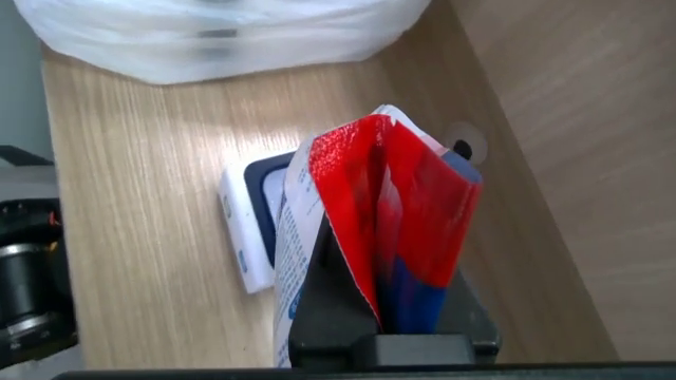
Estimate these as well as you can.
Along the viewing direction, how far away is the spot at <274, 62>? 13.3in
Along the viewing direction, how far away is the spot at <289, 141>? 12.6in
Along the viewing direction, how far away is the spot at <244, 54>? 12.6in
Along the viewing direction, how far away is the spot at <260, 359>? 10.0in
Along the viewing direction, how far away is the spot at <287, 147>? 12.5in
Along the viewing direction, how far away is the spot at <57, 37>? 10.4in
